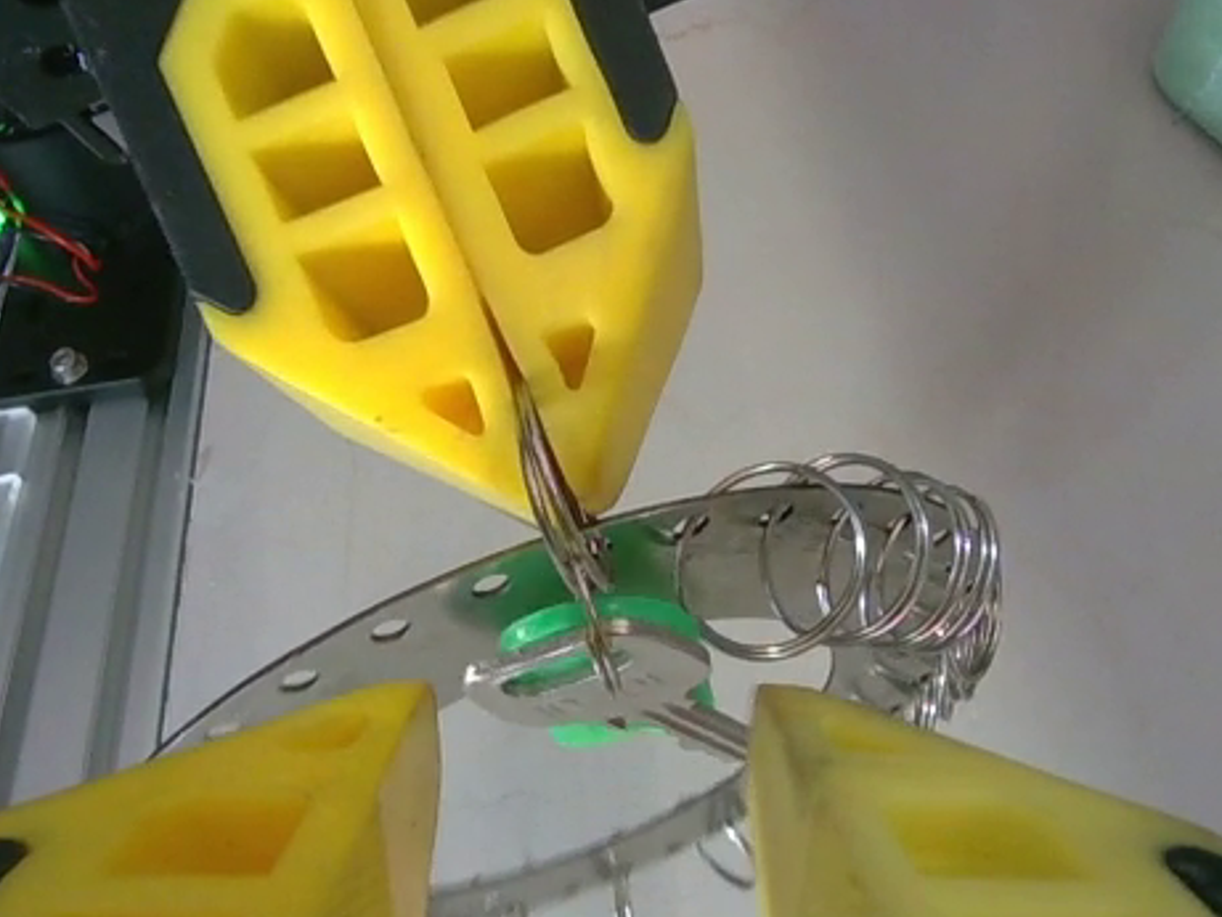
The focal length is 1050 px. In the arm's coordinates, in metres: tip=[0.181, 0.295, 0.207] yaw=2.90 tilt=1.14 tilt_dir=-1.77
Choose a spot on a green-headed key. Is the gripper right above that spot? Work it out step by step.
Green-headed key: at (592, 669)
Going straight down, the gripper lands: below the image
Error right in the image ≈ -0.001 m
Error up in the image ≈ 0.012 m
Image right, in the arm's axes = (cos(yaw), sin(yaw)) = (cos(2.90), sin(2.90)) = (-0.971, 0.239)
Image up, in the arm's axes = (-sin(yaw), cos(yaw)) = (-0.239, -0.971)
Move = error right · image right + error up · image up = -0.001 · (-0.971, 0.239) + 0.012 · (-0.239, -0.971) = (-0.002, -0.012) m
Target = tip + move = (0.181, 0.295) + (-0.002, -0.012) = (0.179, 0.283) m
Distance to move = √((-0.002)² + (-0.012)²) = 0.012 m
Lined up (within 0.02 m)? 0.012 < 0.02, so yes
